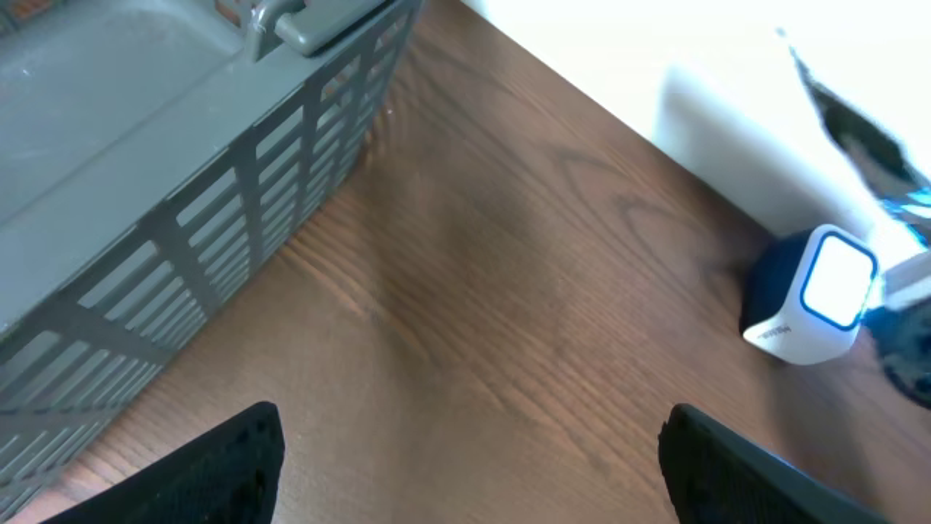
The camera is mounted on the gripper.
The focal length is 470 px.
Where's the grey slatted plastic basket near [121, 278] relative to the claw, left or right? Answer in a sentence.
Relative to my fingers, the grey slatted plastic basket near [121, 278] is on my left.

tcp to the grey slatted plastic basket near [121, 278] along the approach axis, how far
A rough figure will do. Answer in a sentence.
The forward offset of the grey slatted plastic basket near [121, 278] from the gripper's fingertips along the tool axis is 6 centimeters.

